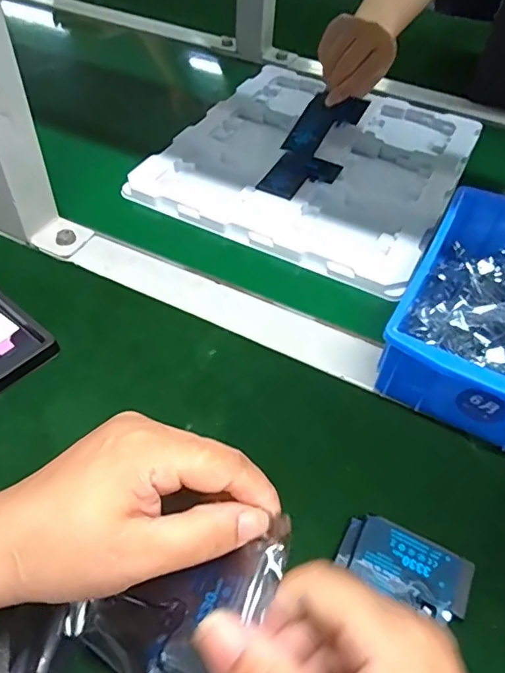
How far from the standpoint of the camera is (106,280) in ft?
1.35

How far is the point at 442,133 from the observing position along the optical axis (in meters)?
0.61

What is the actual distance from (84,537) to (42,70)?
0.97 m

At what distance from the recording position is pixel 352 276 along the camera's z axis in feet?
1.42

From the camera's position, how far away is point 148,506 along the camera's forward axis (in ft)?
0.66

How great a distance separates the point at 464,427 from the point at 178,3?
0.95 m

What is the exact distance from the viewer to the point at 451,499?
0.32 metres

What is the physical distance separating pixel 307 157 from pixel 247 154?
82 millimetres

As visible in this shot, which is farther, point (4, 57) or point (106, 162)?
point (106, 162)

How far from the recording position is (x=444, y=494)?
1.062 feet

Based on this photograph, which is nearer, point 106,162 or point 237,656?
point 237,656

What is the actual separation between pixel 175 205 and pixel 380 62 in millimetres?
258

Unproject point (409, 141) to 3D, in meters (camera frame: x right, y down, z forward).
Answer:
(0.183, -0.227, 0.609)

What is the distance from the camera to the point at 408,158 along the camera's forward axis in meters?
0.56

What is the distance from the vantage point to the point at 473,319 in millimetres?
375

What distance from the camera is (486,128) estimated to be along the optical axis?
61.6 centimetres

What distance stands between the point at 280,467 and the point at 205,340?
0.11 meters

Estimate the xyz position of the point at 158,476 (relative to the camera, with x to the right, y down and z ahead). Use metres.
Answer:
(-0.036, 0.054, 0.198)

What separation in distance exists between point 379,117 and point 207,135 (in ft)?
0.71

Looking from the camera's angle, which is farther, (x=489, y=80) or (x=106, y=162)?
(x=489, y=80)

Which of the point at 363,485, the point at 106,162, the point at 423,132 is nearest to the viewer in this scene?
the point at 363,485

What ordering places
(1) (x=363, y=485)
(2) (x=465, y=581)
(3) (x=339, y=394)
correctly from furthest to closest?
1. (3) (x=339, y=394)
2. (1) (x=363, y=485)
3. (2) (x=465, y=581)

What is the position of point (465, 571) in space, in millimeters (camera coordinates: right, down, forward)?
(113, 125, 279)
